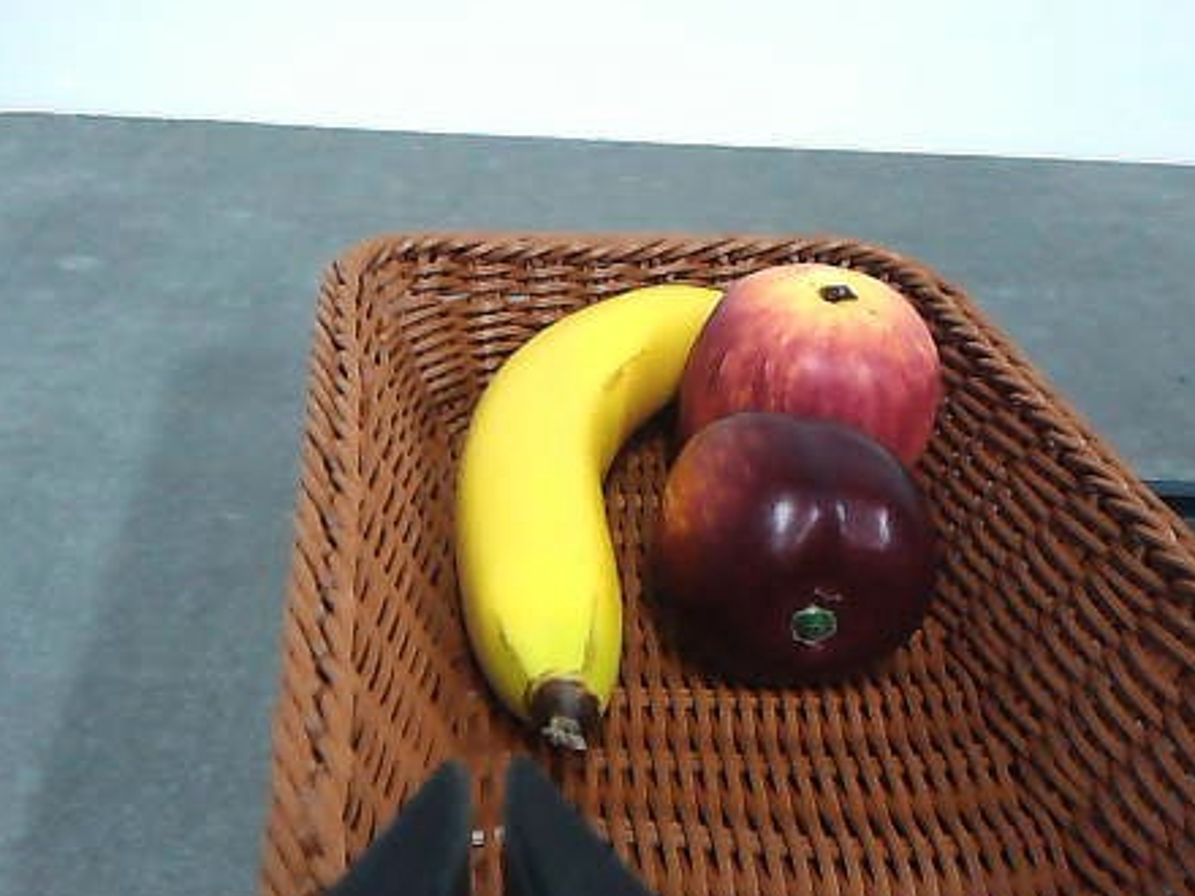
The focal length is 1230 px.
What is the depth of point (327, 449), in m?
0.284
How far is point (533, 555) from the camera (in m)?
0.274
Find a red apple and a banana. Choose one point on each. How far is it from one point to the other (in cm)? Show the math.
Red apple: at (813, 348), depth ≈ 31.8 cm
Banana: at (549, 490), depth ≈ 29.5 cm
Offset across the image ≈ 7.8 cm
Depth offset = 31.8 - 29.5 = 2.3 cm
Total distance = sqrt(offset across the image^2 + depth offset^2) = sqrt(7.8^2 + 2.3^2) = 8.1 cm
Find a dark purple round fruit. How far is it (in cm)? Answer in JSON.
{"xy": [794, 547], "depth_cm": 27.0}
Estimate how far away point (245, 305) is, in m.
0.487
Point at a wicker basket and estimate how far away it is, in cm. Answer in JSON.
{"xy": [1120, 745], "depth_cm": 25.8}
